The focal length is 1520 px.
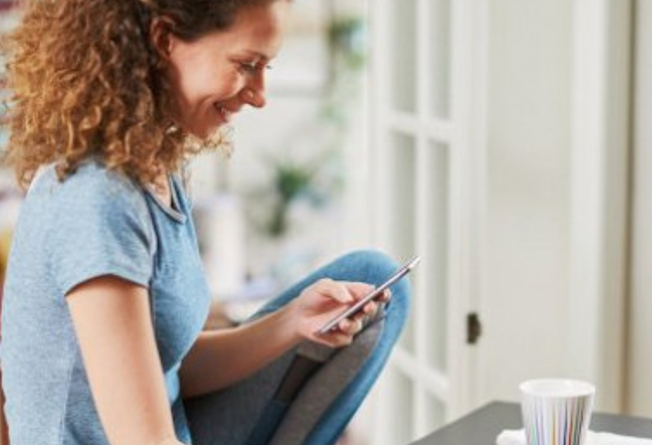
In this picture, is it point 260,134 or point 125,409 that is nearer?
point 125,409

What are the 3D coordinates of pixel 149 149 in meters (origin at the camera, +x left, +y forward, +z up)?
(0.22, 1.90, 0.09)

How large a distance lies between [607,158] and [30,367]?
1584mm

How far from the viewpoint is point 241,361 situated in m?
2.29

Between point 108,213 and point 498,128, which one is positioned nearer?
point 108,213

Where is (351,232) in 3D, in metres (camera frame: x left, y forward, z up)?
(-0.12, 7.05, -0.05)

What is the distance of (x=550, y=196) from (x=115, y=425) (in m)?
1.74

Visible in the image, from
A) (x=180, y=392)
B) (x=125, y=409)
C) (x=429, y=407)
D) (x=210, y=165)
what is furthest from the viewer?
(x=210, y=165)

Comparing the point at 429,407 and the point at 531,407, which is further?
the point at 429,407

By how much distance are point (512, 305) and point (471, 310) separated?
1.28ft

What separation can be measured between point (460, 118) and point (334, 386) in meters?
0.83

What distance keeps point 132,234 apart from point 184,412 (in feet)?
1.71

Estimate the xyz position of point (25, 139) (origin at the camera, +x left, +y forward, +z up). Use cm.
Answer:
(40, 202, 11)

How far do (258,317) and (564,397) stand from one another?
68cm

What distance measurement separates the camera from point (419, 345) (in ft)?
11.0

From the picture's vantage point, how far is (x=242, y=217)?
23.2 ft

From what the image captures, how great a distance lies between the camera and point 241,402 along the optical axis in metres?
2.31

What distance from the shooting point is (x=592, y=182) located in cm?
315

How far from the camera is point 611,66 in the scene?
314 cm

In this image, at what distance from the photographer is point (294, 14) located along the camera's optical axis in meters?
7.09

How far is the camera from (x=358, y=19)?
23.2 feet

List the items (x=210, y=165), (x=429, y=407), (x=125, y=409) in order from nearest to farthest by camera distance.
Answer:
(x=125, y=409) < (x=429, y=407) < (x=210, y=165)

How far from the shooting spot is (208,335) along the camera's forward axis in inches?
91.3
